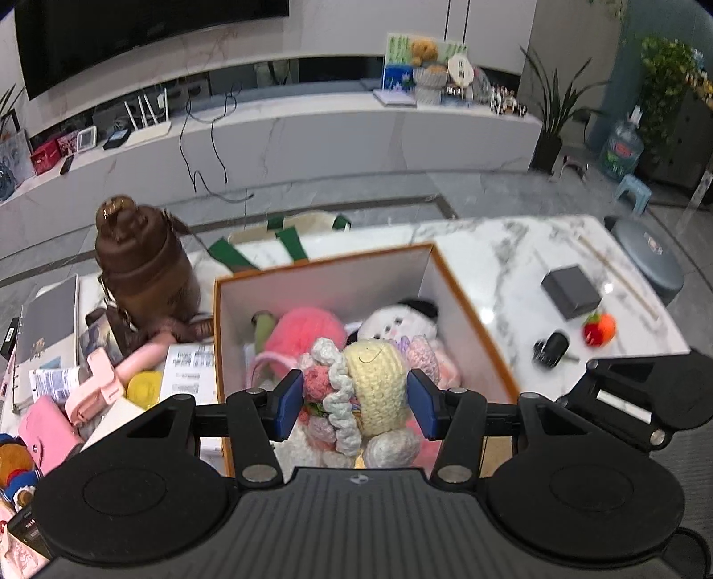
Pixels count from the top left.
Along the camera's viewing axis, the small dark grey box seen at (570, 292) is forty-one centimetres out.
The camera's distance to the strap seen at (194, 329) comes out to thirty-five centimetres.
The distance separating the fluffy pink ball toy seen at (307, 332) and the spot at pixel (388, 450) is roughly eighteen centimetres.
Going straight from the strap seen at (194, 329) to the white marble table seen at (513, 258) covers forty-seven centimetres.
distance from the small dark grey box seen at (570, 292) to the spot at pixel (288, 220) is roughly fifty-three centimetres
